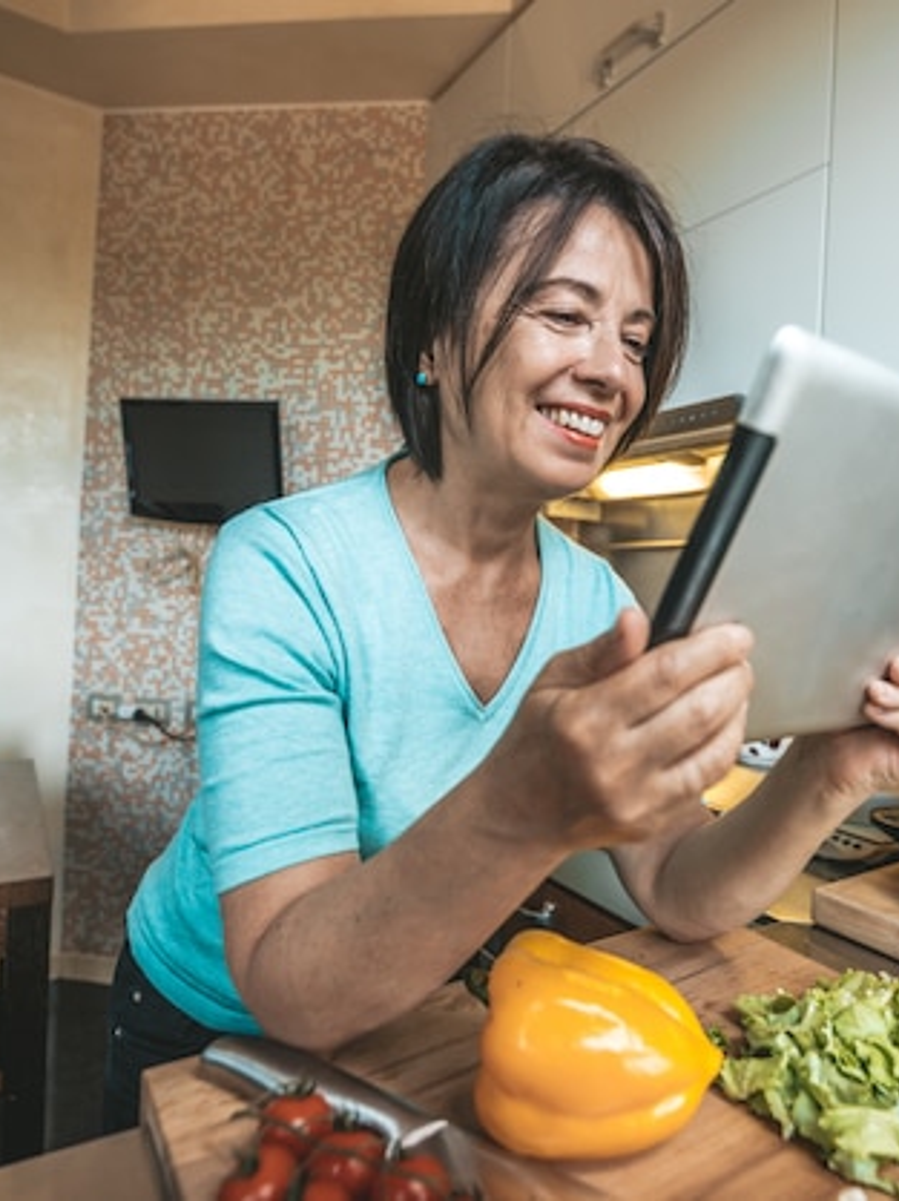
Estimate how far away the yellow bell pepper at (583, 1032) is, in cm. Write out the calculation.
Edge pixels: (479, 1054), (723, 1054)
Physical size ≈ 15.4 cm
Size in pixels = 723 − 479 = 244 px
Focal length ≈ 830 px
Depth = focal length × physical size ÷ size in pixels = 830 × 15.4 ÷ 244 = 52.4 cm
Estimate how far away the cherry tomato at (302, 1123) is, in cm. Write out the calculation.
Edge pixels: (259, 1123), (335, 1123)
Physical size ≈ 4.5 cm
Size in pixels = 335 − 259 = 76 px
Depth = focal length × physical size ÷ size in pixels = 830 × 4.5 ÷ 76 = 49.1 cm
